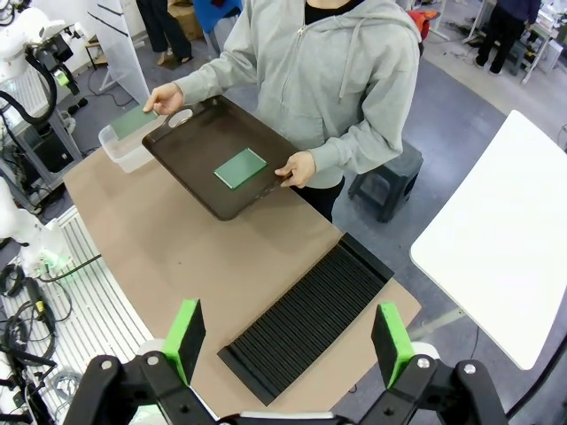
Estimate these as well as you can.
> Tell me the distance from the viewpoint to point (465, 121). Measure in feet.
I'd say 8.2 ft.
> Distance from point (493, 68) to point (238, 147) (feet)?
It's about 11.9 ft.
> Work out whether point (153, 151) or point (104, 282) is the more distant one.
Looks like point (104, 282).
> Please compute the straight-line distance between point (348, 213) and point (465, 121). Measure in feet.
Best guess: 5.2 ft.
> Let me know the depth of point (486, 16). Measure in feet.
I'd estimate 10.4 ft.
> Depth reading at point (238, 147) (feet)?
Looks like 2.8 ft.
> Of point (493, 68) and point (348, 213), which has the smaller depth?
Point (348, 213) is nearer.
